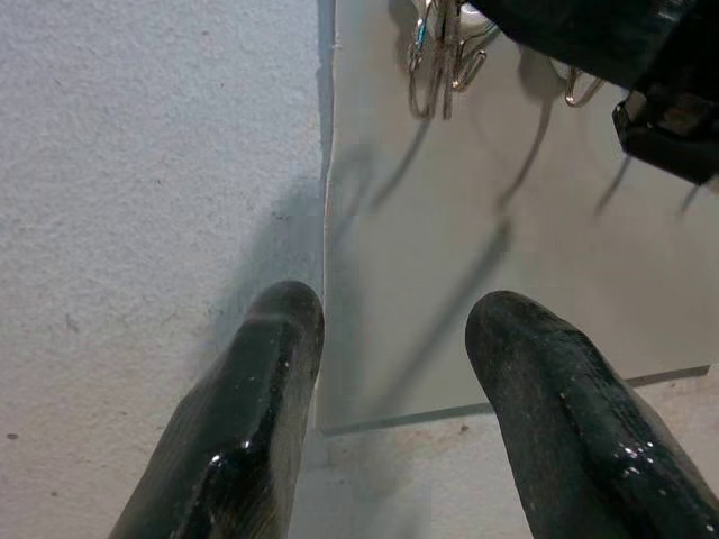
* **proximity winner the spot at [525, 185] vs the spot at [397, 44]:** the spot at [397, 44]
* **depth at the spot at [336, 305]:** 8 inches
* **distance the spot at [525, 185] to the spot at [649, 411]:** 6 inches
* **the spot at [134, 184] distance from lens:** 7 inches
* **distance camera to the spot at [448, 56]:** 7 inches
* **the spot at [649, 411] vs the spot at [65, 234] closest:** the spot at [649, 411]
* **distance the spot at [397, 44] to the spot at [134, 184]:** 4 inches
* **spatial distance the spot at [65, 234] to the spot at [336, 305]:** 4 inches
